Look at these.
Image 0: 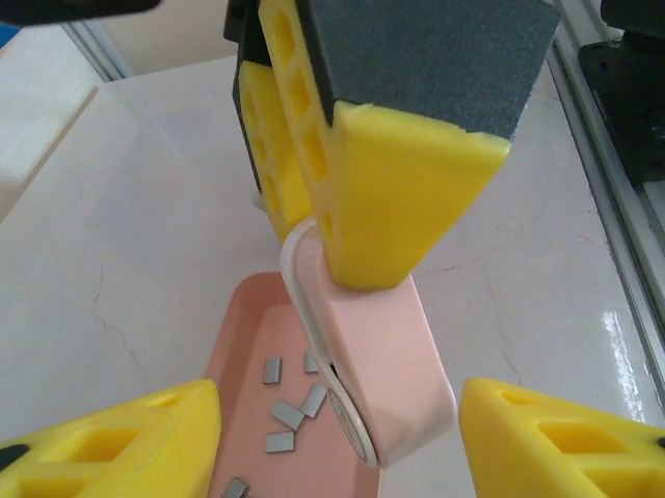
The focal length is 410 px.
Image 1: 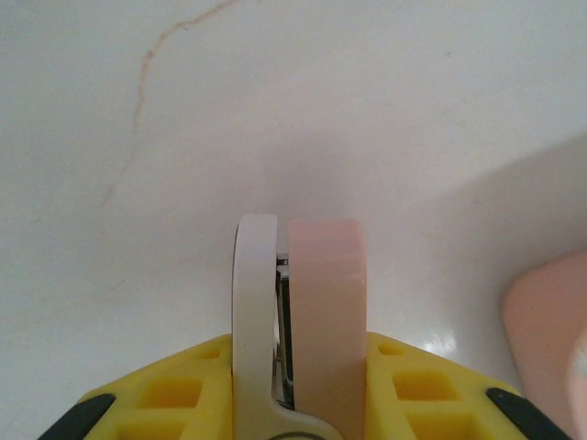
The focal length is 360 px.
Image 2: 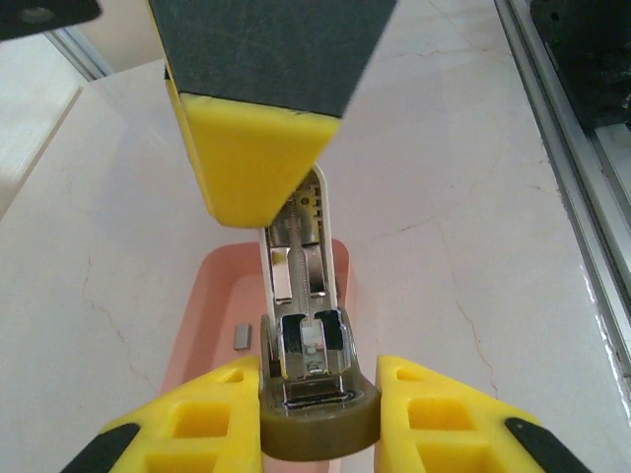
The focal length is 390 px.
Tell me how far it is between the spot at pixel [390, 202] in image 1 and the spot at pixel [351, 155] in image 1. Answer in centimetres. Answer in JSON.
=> {"result_cm": 2.1}
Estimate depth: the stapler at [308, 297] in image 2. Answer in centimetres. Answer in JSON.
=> {"result_cm": 8.4}
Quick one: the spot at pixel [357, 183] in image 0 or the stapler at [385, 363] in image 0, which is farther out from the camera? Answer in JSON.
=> {"result": "stapler at [385, 363] in image 0"}
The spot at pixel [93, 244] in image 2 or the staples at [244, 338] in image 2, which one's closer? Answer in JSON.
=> {"result": "staples at [244, 338] in image 2"}
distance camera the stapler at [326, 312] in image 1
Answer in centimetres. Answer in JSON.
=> {"result_cm": 7.1}
